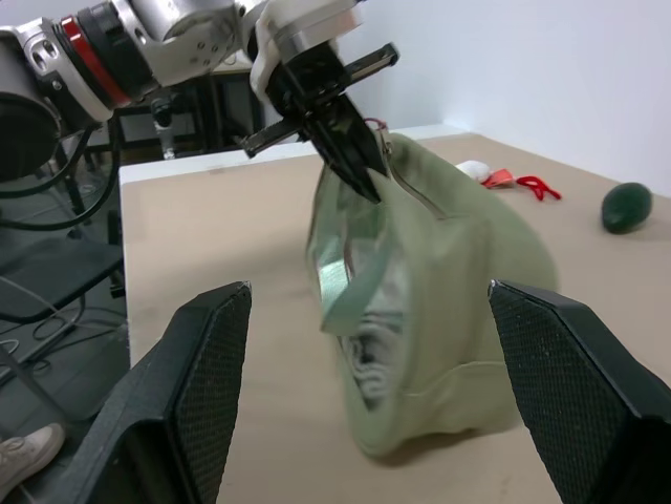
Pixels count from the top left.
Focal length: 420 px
nearer the camera, point (547,296) or point (406,154) - point (547,296)
point (333,309) distance from lens - 26.0 cm
point (547,296) distance from point (463,160) - 78.0 cm
viewer distance to point (148,378) - 6.3 cm
